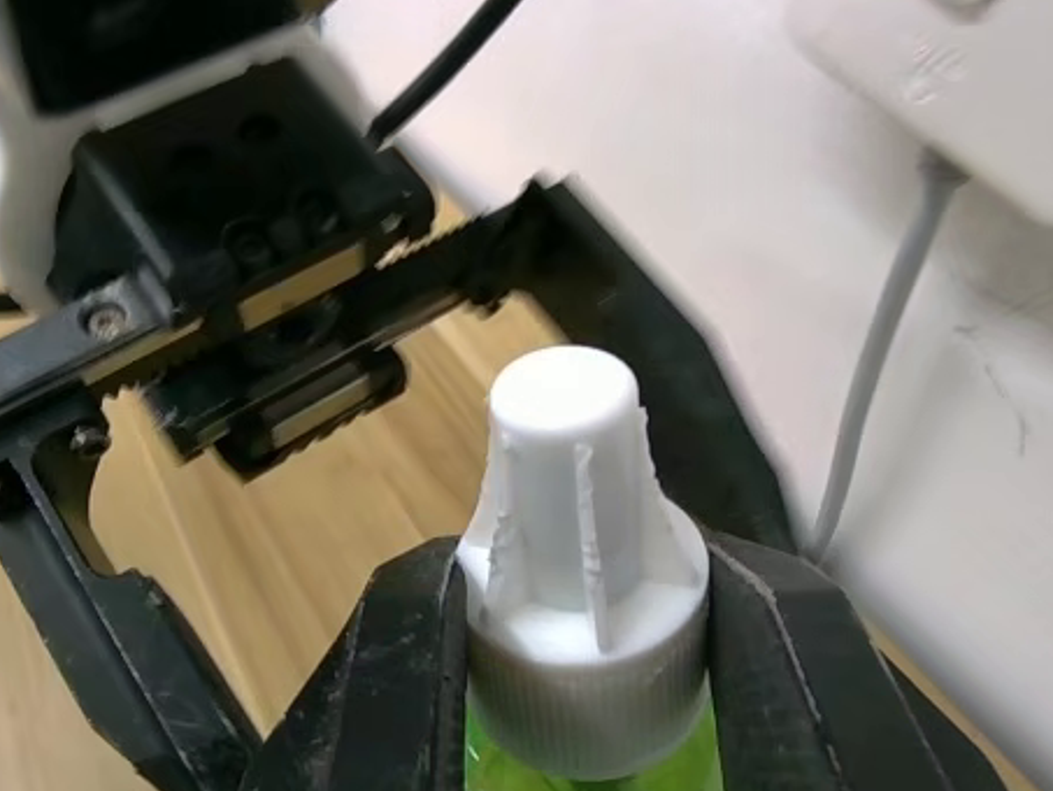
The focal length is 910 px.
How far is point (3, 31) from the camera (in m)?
0.099
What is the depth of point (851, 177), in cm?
24.7
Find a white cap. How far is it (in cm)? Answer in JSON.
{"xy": [584, 564], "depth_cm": 8.1}
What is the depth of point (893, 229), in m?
0.245
